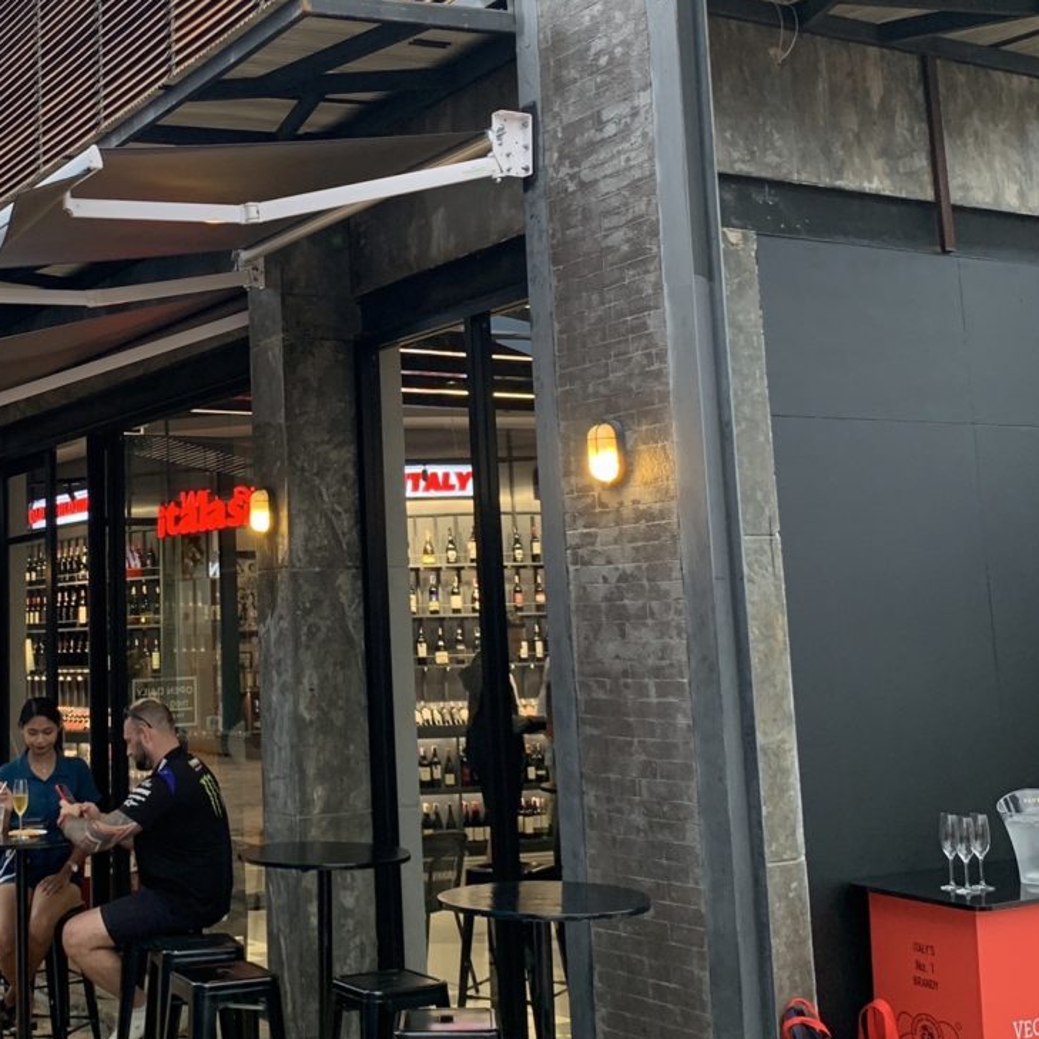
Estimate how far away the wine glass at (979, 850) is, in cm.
443.0
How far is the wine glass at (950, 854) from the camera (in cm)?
443.0
